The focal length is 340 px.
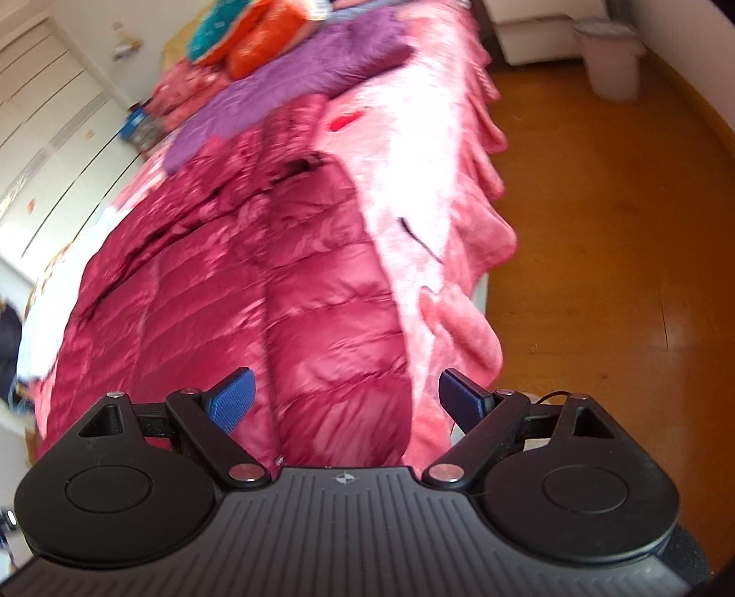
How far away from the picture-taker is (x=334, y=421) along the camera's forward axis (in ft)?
0.577

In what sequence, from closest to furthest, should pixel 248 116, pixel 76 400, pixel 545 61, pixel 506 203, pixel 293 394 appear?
pixel 293 394 → pixel 76 400 → pixel 248 116 → pixel 506 203 → pixel 545 61

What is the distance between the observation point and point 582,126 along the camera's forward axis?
0.773 metres

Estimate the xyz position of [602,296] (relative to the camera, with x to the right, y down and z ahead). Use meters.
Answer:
(0.488, 0.004, 0.531)

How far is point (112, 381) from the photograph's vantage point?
275 millimetres

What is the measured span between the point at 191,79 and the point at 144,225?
1422 millimetres

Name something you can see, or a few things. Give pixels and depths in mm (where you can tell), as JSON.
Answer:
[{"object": "jacket", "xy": [321, 321], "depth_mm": 210}, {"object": "person", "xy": [9, 340]}, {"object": "bin", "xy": [611, 60]}]

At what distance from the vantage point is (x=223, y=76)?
1.297 metres

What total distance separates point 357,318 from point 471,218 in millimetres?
247

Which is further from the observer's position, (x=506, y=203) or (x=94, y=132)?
(x=94, y=132)

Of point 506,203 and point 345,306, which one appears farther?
point 506,203

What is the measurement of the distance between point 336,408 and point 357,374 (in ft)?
0.078

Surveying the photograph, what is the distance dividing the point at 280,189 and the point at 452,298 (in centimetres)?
19.4

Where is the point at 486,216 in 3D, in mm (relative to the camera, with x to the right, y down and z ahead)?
(171, -99, 401)

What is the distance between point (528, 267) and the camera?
2.140 ft

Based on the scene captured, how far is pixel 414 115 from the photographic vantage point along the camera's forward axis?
373 mm

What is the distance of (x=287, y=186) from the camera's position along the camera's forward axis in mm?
300

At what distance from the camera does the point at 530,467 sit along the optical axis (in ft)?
0.180
